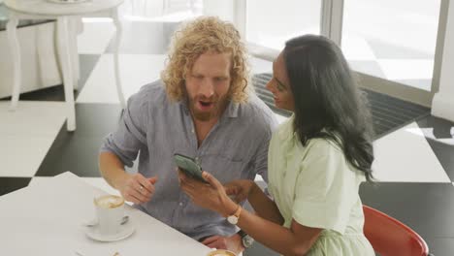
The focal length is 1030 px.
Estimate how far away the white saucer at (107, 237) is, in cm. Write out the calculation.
Opposite edges: (85, 235), (135, 229)
Real size ≈ 15.4 cm
Size in pixels = √((135 − 85)² + (235 − 229)²) = 50 px
Depth = focal length × real size ÷ size in pixels = 1030 × 15.4 ÷ 50 = 317.2 cm
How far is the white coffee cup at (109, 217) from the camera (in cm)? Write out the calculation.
Opposite edges: (109, 194), (109, 234)
Real size ≈ 12.3 cm
Size in pixels = 234 − 194 = 40 px
Depth = focal length × real size ÷ size in pixels = 1030 × 12.3 ÷ 40 = 316.7 cm
